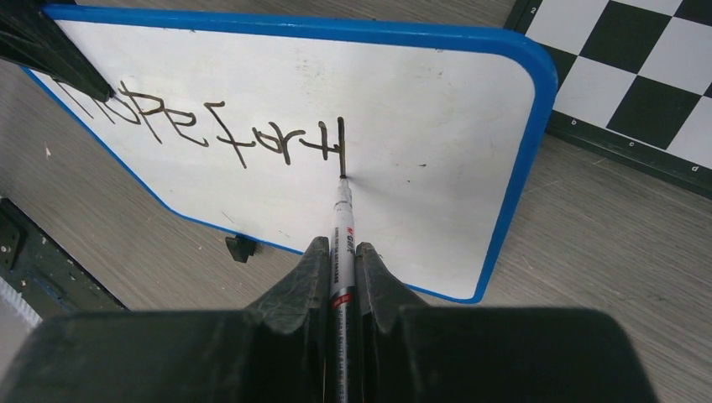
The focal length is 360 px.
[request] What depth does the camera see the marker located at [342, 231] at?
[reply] ~141 millimetres
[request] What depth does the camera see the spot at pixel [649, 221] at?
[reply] ~242 millimetres
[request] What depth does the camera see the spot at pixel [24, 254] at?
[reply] ~494 millimetres
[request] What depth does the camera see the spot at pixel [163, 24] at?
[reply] ~153 millimetres
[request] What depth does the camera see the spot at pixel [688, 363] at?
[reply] ~240 millimetres
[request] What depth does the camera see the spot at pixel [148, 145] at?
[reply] ~254 millimetres
